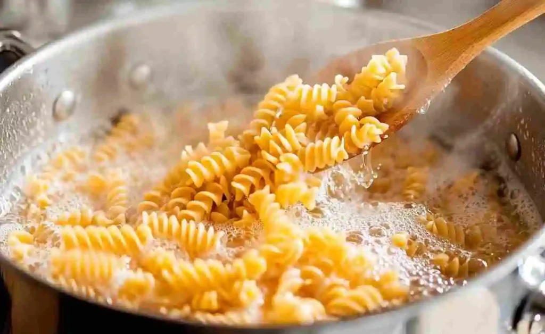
(1) Distance of the spiral pasta piece @ 107,238 from the lens?
Options: 395.2cm | 44.8cm | 191.2cm | 92.5cm
Solution: 44.8cm
(2) the depth at pixel 197,276?
Options: 83.7cm | 331.7cm | 166.6cm | 42.1cm
Solution: 42.1cm
(3) Would you say pixel 238,34 or pixel 177,203 is farther from the camera?
Options: pixel 177,203 | pixel 238,34
Solution: pixel 238,34
(4) Depth reading at pixel 382,250?
Options: 197.4cm | 46.9cm | 96.2cm
Solution: 46.9cm
(5) In the actual world, the spiral pasta piece @ 107,238 is how far from pixel 238,34?
Options: 6.2cm | 10.5cm | 17.8cm
Solution: 17.8cm
